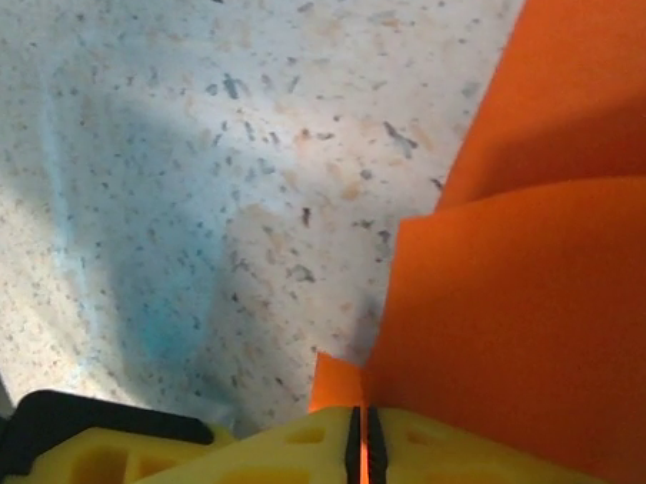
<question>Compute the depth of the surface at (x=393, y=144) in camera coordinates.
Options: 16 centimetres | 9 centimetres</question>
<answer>9 centimetres</answer>
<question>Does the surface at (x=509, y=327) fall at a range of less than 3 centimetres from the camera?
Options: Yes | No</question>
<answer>No</answer>
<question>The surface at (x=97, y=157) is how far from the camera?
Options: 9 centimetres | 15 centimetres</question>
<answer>15 centimetres</answer>
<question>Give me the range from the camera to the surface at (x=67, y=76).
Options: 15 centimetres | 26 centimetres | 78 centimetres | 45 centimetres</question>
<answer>15 centimetres</answer>
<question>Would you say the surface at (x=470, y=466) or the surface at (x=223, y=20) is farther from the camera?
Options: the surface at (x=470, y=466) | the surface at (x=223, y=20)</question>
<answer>the surface at (x=223, y=20)</answer>
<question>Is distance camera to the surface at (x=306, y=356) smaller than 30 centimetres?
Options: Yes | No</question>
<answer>Yes</answer>
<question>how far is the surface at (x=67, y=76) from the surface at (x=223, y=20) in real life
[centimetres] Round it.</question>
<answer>7 centimetres</answer>
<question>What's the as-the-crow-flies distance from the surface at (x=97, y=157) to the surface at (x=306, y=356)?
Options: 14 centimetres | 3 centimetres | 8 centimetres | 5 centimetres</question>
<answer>8 centimetres</answer>
